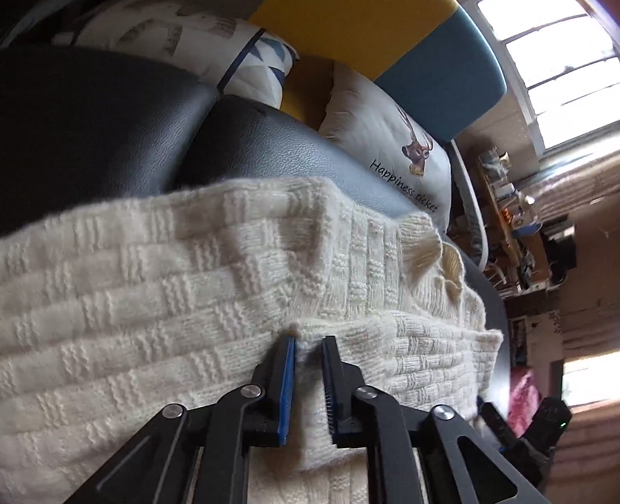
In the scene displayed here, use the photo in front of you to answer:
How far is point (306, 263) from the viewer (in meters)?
0.151

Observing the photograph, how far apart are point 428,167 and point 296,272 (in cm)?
66.8

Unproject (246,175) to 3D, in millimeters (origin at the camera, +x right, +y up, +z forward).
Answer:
(-44, 55, 171)

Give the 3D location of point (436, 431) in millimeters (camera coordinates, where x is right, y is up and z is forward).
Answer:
(40, -55, 57)

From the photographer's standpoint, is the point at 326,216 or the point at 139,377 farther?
the point at 326,216

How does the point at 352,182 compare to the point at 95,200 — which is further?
the point at 352,182

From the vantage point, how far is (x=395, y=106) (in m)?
0.620

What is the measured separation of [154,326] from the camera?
0.318ft

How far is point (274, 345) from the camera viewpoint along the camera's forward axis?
0.123 meters

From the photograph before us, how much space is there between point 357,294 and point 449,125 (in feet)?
2.746

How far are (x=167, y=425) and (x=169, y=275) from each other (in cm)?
7.1

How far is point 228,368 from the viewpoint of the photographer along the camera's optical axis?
108mm

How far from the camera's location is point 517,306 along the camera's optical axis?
6.456ft

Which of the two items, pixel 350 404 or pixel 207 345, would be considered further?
pixel 207 345

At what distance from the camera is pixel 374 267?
19.3 cm

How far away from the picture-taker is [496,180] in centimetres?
98.2

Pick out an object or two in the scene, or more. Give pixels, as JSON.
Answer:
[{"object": "window", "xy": [571, 63]}]

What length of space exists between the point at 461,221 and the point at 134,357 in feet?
2.884
